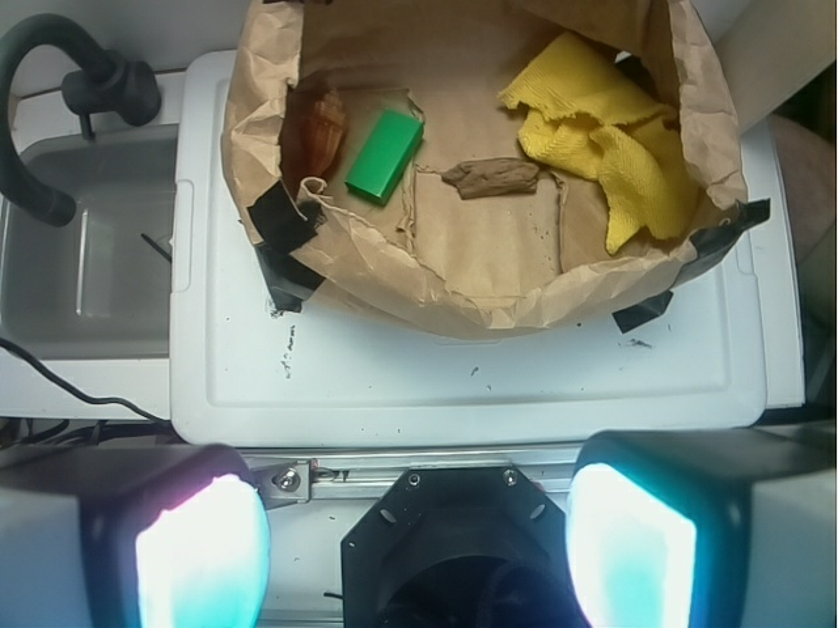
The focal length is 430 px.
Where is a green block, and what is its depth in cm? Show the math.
Location: (384, 153)
Edges: (362, 195), (409, 114)
Size in pixels = √((409 − 362)² + (195 − 114)²) = 94 px
True size ≈ 6.5 cm
Distance = focal length × true size ÷ size in pixels = 430 × 6.5 ÷ 94 = 29.7 cm
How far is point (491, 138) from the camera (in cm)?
30.3
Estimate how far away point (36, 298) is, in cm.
34.4
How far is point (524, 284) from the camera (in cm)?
29.2
